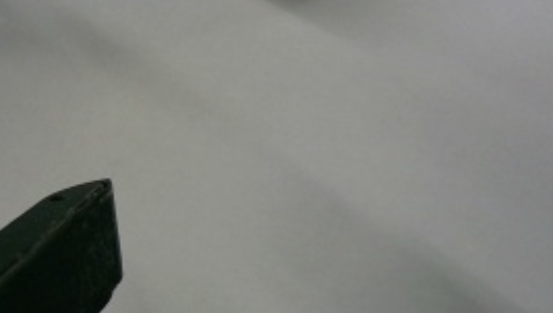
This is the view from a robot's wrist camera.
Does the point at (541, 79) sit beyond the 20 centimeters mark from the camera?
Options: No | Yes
No
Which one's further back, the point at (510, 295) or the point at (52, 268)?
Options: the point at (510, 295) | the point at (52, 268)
the point at (510, 295)
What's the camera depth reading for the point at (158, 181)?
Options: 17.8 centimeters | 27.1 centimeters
17.8 centimeters
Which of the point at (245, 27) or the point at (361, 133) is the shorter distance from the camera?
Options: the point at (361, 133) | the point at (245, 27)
the point at (361, 133)
